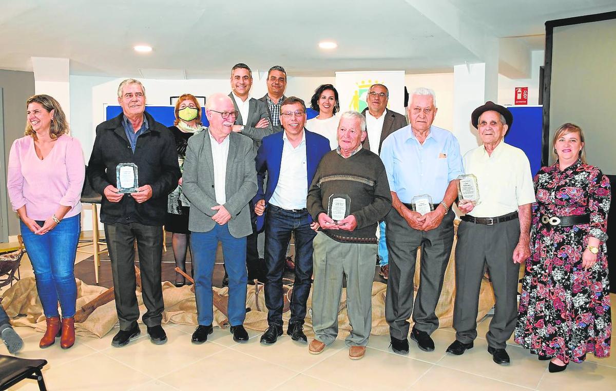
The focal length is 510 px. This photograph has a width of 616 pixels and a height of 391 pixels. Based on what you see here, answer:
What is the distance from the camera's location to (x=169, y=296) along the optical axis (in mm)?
4090

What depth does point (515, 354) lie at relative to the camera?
10.9 ft

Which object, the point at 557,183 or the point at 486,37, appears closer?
the point at 557,183

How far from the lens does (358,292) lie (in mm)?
3236

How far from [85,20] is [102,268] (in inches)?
107

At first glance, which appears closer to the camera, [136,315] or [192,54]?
[136,315]

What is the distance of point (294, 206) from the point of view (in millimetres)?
3381

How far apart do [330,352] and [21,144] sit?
2453 mm

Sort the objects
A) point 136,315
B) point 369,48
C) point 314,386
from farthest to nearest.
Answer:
point 369,48 → point 136,315 → point 314,386

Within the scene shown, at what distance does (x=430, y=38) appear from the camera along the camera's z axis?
210 inches

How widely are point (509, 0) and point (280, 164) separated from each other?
3.15 metres

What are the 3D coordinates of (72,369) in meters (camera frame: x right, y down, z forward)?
(-1.45, 1.07, 3.12)

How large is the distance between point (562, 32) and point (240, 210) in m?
4.10

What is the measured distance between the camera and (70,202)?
3.26m

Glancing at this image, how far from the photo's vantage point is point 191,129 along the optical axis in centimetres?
418

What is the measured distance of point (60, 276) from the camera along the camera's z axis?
3377 millimetres

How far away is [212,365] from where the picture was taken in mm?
3178

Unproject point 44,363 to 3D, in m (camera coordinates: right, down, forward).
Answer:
(-1.10, 0.70, 2.11)

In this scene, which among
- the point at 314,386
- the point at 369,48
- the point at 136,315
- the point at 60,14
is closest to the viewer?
the point at 314,386

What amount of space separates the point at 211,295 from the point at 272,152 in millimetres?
1091

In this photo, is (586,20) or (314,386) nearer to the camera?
(314,386)

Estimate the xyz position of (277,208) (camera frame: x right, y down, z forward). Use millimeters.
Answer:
(-202, 88, 3400)

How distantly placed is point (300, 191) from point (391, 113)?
1.40m
